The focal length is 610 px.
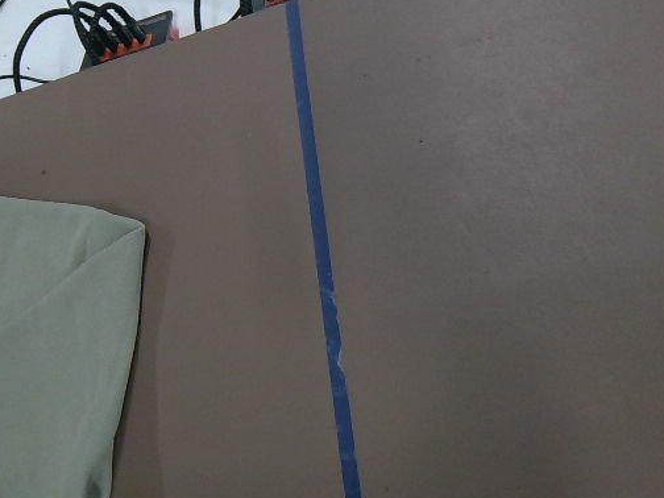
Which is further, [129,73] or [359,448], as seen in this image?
[129,73]

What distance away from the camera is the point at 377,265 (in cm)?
38.3

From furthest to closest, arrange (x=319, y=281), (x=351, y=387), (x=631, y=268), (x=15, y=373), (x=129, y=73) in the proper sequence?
1. (x=129, y=73)
2. (x=15, y=373)
3. (x=319, y=281)
4. (x=351, y=387)
5. (x=631, y=268)

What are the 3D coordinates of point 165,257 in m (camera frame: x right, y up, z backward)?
(-0.116, -0.006, -0.434)

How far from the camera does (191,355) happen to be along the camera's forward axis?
40.7cm

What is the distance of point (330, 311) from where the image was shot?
38.4cm

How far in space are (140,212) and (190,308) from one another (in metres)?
0.086

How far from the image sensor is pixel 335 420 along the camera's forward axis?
0.365 meters

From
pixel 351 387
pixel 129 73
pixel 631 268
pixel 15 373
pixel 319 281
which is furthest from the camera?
pixel 129 73

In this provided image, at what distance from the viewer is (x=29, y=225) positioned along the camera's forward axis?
0.476 metres

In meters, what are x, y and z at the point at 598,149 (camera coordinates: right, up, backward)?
(0.160, 0.060, -0.359)

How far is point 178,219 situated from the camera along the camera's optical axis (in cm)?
43.9

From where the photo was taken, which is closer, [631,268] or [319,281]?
[631,268]

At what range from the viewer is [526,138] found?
37.5 cm

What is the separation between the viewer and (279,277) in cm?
40.2

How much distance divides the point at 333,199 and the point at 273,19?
0.153 m

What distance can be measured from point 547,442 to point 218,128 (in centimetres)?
30.4

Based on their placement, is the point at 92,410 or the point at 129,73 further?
the point at 129,73

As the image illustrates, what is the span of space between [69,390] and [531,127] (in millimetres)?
352

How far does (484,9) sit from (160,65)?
245 mm

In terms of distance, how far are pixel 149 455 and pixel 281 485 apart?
3.65 inches

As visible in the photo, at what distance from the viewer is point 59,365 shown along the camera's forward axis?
0.431 metres

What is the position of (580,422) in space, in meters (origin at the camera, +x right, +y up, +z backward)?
(0.135, -0.094, -0.321)
